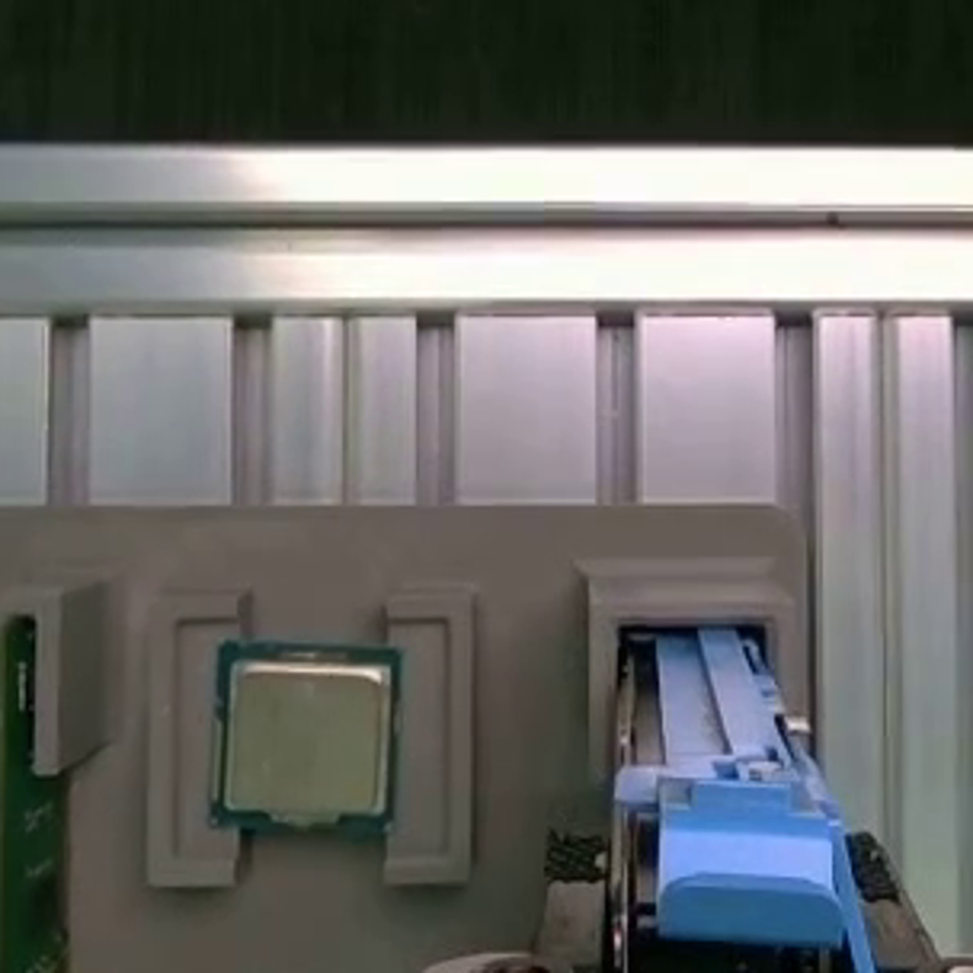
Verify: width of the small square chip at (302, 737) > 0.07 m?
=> no
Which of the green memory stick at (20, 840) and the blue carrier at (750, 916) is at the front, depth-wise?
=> the blue carrier
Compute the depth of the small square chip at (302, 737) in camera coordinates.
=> ~0.253 m
